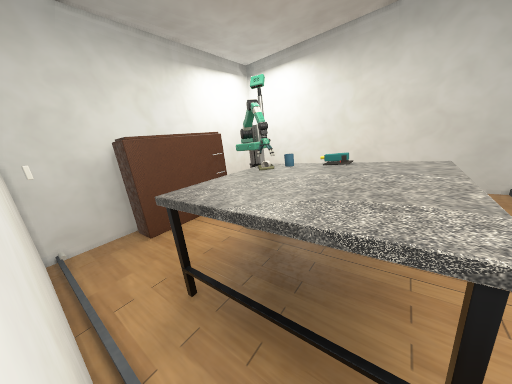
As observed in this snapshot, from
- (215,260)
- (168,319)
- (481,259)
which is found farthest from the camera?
(215,260)

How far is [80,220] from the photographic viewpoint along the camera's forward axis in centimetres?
219.7

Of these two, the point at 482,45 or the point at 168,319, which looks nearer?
the point at 168,319

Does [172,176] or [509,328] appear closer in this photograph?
[509,328]

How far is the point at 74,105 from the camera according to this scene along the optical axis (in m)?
2.086

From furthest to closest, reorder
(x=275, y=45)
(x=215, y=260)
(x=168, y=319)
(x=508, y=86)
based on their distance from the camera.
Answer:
(x=275, y=45) > (x=508, y=86) > (x=215, y=260) > (x=168, y=319)

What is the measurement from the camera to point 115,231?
2478 millimetres

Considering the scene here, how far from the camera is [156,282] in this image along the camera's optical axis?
62.56 inches

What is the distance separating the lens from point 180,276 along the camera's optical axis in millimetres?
1628

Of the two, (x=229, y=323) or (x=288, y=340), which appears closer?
(x=288, y=340)

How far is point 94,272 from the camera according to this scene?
71.93 inches

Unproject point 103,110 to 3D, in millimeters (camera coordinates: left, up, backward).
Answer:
(1823, 974, -2287)

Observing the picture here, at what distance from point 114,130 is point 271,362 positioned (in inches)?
111.81

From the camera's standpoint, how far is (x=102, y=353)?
3.502 ft

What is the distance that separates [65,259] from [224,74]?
371.3 centimetres

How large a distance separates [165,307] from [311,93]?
3.793 metres

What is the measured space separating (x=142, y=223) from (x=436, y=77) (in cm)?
427.4

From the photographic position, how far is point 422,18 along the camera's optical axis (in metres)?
2.468

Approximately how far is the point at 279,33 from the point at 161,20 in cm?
171.5

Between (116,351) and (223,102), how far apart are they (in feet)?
12.390

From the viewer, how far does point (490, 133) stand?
2.398m

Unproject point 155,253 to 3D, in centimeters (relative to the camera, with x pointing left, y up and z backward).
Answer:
(107.0, -65.5, -203.7)

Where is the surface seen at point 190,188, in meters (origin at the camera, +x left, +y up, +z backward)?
(0.457, 0.024, -1.333)
